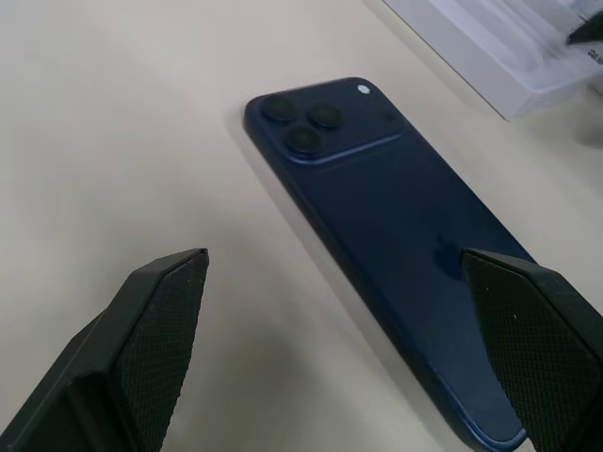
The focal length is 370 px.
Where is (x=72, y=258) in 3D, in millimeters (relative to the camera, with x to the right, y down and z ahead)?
(-69, 9, 111)

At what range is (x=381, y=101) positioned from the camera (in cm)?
18.3

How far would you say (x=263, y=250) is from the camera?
5.18 inches

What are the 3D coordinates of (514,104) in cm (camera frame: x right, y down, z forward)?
(12.3, -7.2, 21.4)

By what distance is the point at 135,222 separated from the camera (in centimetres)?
12.2

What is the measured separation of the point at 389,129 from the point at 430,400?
0.117 meters

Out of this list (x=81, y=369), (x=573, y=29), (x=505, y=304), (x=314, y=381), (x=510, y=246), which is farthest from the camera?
(x=573, y=29)

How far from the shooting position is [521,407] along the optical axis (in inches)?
2.96

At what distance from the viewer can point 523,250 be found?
16.0 cm

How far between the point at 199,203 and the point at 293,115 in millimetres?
58

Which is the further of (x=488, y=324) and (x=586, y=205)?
(x=586, y=205)

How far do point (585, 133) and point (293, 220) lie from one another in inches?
8.19

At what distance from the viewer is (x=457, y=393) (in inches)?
4.68

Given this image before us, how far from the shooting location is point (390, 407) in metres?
0.116

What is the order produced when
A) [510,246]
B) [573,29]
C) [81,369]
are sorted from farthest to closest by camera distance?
[573,29]
[510,246]
[81,369]

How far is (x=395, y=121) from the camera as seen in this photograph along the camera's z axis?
179 mm

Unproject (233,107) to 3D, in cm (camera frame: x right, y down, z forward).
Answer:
(-3.0, -5.2, 16.0)

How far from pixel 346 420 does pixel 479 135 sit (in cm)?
16.3

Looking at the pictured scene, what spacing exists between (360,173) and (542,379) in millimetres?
103

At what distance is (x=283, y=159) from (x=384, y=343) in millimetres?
79

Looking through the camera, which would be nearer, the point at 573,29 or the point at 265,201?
the point at 265,201

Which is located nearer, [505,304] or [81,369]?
[81,369]

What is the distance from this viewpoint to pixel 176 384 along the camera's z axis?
0.253 ft
